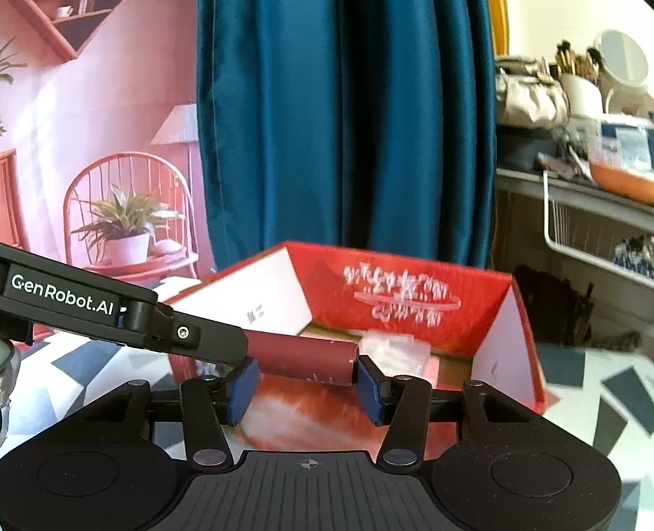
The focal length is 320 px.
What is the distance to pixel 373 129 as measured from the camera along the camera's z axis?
0.46 m

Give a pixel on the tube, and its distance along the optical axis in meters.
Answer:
(304, 358), 0.138 meters

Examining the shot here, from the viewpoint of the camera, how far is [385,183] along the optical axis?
18.42 inches

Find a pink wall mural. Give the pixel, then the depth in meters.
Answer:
(83, 157), 0.687 meters

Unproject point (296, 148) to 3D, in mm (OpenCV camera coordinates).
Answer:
(-42, -172, 454)

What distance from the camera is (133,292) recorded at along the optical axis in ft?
0.29

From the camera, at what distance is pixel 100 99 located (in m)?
0.66

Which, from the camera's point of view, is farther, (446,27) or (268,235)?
(268,235)

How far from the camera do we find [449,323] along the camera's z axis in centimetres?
37.3

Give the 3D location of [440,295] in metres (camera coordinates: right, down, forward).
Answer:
(0.136, 0.034, 0.370)

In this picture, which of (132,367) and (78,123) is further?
(78,123)

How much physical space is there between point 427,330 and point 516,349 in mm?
162

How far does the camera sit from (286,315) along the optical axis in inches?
16.16

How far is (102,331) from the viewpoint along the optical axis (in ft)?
0.27

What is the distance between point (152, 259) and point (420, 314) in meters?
0.83

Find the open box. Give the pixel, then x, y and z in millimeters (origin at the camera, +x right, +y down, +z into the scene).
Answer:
(407, 296), at (99, 37, 388)

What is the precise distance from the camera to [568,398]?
29.7cm

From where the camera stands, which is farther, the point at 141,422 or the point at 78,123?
the point at 78,123

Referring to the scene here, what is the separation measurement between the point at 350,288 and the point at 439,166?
0.22 metres

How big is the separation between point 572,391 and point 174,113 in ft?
3.63
